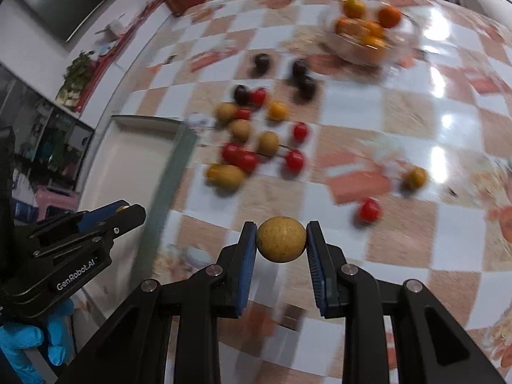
<question>If the tan round fruit at [280, 238] and the yellow fruit at [278, 109] were slid sideways until both sat on one line of sight from the camera, which would block the view of the other, the tan round fruit at [280, 238] or the yellow fruit at [278, 109]?</question>
<answer>the tan round fruit</answer>
<question>Turned a quarter turn clockwise, would the red tomato at [370, 210] sit above the yellow fruit at [278, 109] in the picture?</question>
<answer>no</answer>
<question>Swinging the camera right or left: which one points it more away from the small orange fruit at [389, 15]?</question>
<answer>left</answer>
<question>If the two objects were actually the same size, which would look bigger in the image, the yellow fruit at [278, 109] or the tan round fruit at [280, 238]?</question>
<answer>the tan round fruit</answer>
<question>Reading this image like a line of Arabic text, which would you reach first, the small orange fruit at [389, 15] or the tan round fruit at [280, 238]?</question>
<answer>the small orange fruit</answer>
